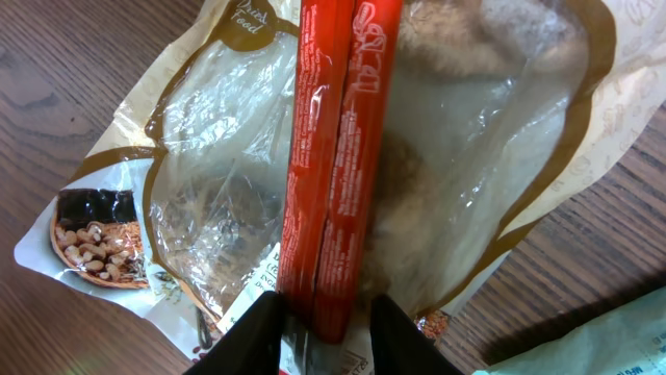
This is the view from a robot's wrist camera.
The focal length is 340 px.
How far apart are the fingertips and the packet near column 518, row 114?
7.2 centimeters.

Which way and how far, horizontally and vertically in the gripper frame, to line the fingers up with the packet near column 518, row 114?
Right by 4.8 centimeters, up by 5.2 centimeters.

